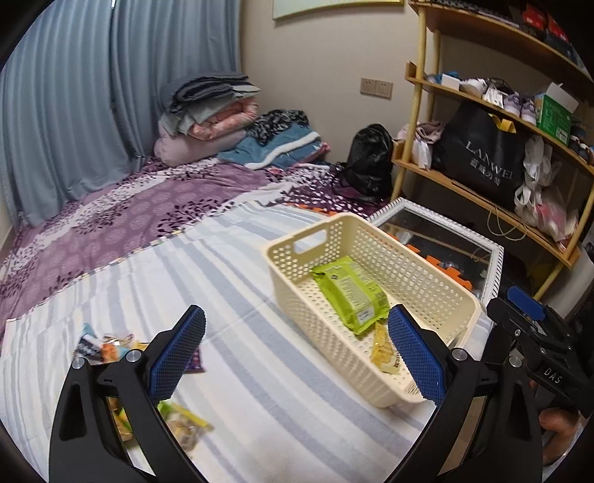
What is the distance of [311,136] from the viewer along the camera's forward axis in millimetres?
1231

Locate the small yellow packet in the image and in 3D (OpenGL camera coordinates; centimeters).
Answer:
[384, 350], at (12.6, -15.1, -27.8)

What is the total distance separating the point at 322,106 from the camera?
3.728 feet

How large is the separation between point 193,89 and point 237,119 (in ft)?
1.12

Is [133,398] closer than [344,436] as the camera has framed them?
Yes

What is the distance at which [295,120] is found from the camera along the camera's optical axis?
1223mm

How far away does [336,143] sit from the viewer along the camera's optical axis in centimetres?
120.5

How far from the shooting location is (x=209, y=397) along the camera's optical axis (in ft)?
0.79

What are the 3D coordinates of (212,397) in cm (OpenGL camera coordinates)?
(-11.0, -20.6, -24.0)

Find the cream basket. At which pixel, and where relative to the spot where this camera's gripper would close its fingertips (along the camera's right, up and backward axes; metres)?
(438, 286), offset (0.217, -0.030, -0.161)

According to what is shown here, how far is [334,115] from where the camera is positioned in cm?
111.9

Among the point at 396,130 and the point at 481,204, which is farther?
the point at 396,130

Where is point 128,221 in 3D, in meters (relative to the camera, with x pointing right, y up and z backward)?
(-0.660, 0.085, -0.733)

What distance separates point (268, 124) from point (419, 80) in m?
0.88

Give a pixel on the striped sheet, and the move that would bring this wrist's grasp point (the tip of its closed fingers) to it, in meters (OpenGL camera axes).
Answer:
(237, 267), offset (-0.113, -0.014, -0.317)

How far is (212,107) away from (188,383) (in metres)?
1.30

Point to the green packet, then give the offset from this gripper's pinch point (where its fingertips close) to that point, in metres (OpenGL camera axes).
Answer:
(349,290), offset (0.086, -0.038, -0.213)

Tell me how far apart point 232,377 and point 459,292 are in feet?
1.13

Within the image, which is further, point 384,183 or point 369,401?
point 384,183

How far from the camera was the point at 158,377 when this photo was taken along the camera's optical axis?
0.06m

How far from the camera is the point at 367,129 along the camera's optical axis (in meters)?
0.90
